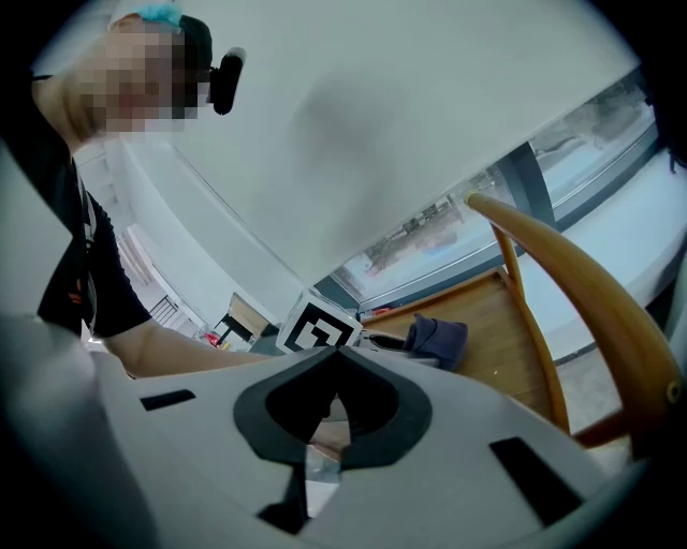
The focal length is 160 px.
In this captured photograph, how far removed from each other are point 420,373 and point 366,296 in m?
0.943

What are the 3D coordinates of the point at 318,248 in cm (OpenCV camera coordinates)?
(-9.1, -8.1, 61.6)

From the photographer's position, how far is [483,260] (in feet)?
1.599

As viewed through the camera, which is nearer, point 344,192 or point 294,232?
point 344,192

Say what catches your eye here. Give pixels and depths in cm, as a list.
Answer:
- cloth (438, 337): 17.2 cm

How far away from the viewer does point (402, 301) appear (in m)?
0.735

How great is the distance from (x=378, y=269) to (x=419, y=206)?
0.761 meters

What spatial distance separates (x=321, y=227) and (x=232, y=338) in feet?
6.037

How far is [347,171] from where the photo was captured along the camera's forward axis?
1.329ft

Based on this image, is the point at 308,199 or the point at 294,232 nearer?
the point at 308,199

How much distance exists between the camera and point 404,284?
0.788 meters

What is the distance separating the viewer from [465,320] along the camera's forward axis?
215mm

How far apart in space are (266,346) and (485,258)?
2.948 feet

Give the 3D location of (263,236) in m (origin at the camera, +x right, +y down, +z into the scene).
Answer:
(-0.362, -0.151, 0.700)

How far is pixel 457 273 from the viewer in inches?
21.70

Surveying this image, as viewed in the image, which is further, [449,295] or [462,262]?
[462,262]

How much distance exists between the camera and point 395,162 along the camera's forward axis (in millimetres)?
347

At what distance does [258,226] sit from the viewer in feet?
2.215
